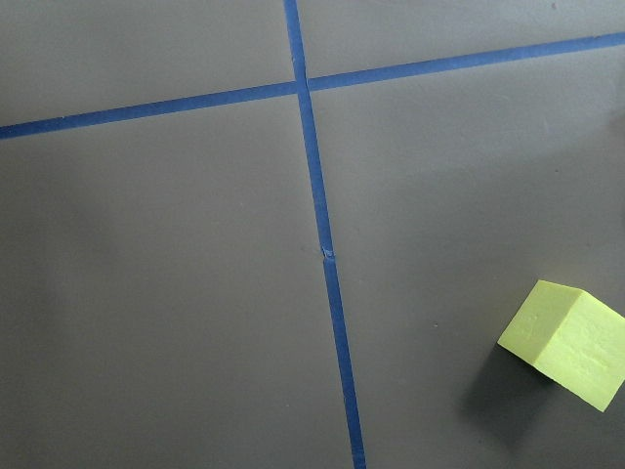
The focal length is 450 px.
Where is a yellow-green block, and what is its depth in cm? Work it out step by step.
Pixel: (562, 331)
Opposite edges: (550, 377), (600, 302)
Apparent span = √((600 - 550)² + (377 - 302)²) = 90 px
Real span ≈ 6.1 cm
Distance from the camera = focal length · real span / apparent span = 450 · 6.1 / 90 = 30.5 cm
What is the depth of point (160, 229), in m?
0.356
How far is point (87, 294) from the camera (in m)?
0.357
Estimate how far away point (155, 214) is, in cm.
35.5
